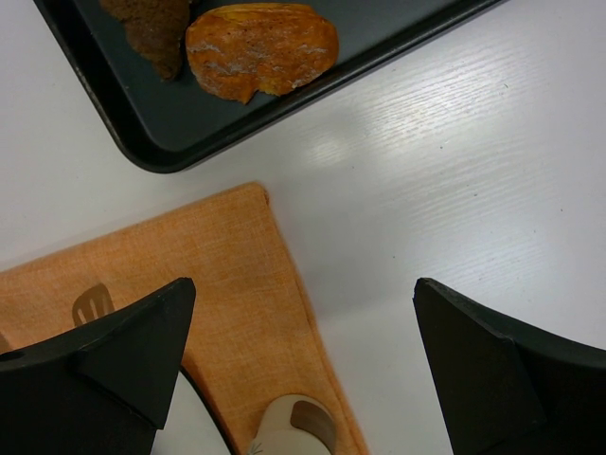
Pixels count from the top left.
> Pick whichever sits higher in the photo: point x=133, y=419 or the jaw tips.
In the photo, the jaw tips appear higher than point x=133, y=419.
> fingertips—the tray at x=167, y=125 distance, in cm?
Estimated at 20.2 centimeters.
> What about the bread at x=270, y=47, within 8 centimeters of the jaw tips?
No
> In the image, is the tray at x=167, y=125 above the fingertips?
Yes.
